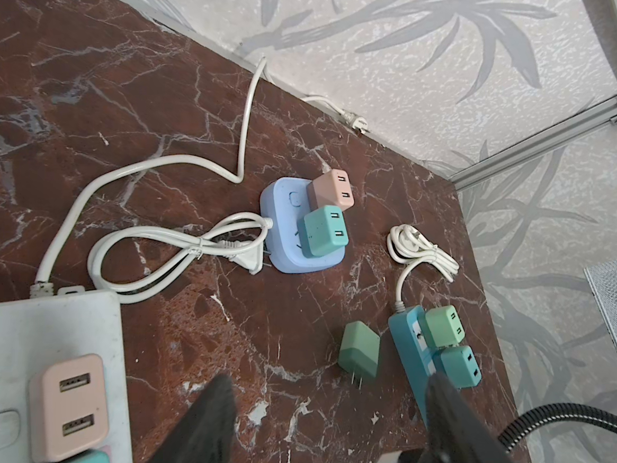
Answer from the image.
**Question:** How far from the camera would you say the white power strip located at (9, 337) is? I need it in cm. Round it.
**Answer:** 20

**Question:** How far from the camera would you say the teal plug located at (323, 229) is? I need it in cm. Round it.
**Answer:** 36

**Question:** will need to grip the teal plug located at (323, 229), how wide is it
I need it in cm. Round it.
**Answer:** 5

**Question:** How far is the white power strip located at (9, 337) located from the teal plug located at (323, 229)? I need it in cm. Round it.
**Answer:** 24

